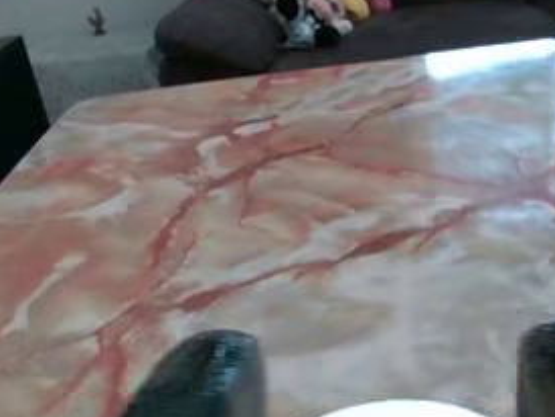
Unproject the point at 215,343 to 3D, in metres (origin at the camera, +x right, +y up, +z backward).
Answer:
(-0.007, -0.015, -0.090)

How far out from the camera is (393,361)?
12.67 inches

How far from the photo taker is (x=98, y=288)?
1.384 feet

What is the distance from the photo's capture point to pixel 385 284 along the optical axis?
0.38 m

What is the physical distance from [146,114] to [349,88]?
0.17 meters

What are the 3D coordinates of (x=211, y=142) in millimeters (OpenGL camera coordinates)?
(-46, 46, -598)

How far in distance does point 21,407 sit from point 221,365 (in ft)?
0.92

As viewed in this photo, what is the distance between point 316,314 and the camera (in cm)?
36.3

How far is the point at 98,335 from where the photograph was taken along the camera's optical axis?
14.94 inches

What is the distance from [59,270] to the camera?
449mm

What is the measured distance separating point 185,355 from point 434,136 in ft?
1.54

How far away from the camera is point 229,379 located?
0.08 m

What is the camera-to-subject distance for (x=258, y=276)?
404 mm

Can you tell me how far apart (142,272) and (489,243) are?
0.18 m

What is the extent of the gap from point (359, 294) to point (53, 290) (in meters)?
0.16

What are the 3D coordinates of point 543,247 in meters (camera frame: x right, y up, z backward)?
(0.126, -0.019, -0.383)

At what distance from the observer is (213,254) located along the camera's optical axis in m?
0.44
